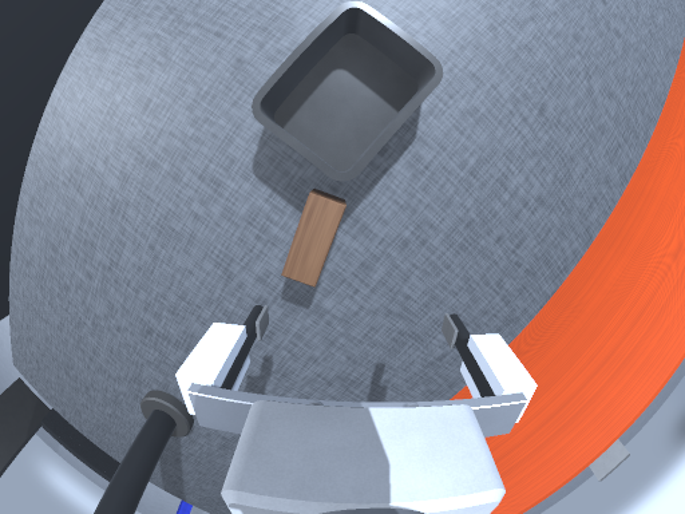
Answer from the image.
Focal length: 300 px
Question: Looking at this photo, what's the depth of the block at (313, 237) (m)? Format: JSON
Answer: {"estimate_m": 0.244}

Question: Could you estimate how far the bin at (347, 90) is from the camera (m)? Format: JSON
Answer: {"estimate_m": 0.248}

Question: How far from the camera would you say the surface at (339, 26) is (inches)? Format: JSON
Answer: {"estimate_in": 7.9}

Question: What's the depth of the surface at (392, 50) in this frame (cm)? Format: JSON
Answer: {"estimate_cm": 21.7}

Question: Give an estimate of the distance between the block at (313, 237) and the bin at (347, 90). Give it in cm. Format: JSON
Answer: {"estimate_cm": 14.2}

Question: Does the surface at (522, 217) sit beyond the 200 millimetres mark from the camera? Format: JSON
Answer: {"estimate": true}

